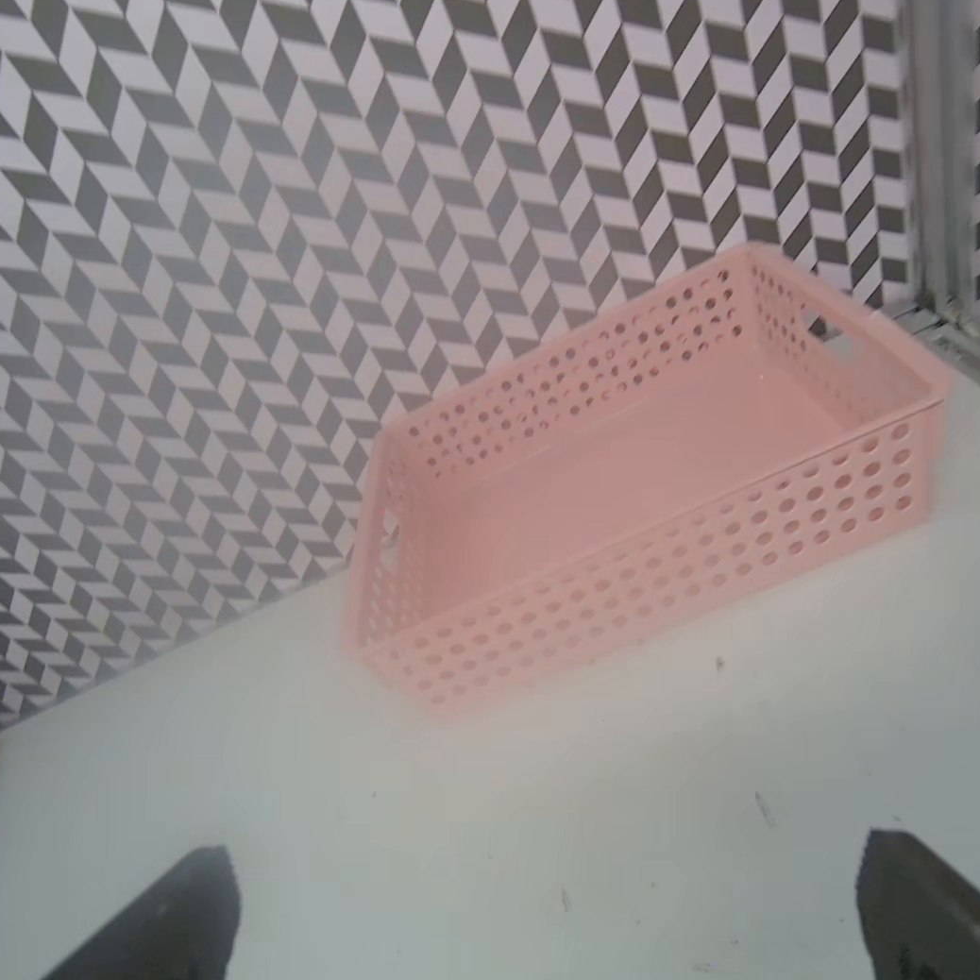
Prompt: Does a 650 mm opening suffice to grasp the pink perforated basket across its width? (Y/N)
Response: Y.

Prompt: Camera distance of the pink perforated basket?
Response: 454 mm.

